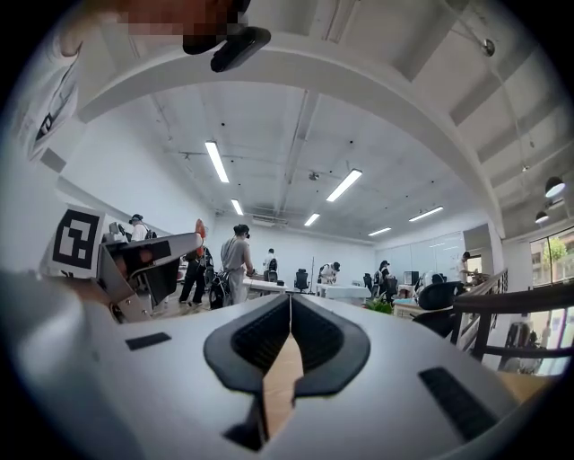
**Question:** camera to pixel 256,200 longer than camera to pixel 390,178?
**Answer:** yes

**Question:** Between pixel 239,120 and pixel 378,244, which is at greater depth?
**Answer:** pixel 378,244

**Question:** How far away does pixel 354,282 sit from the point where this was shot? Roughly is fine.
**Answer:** 5.3 metres

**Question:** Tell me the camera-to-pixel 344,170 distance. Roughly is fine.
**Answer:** 3.2 metres

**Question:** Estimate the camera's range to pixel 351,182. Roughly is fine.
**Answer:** 2.4 metres

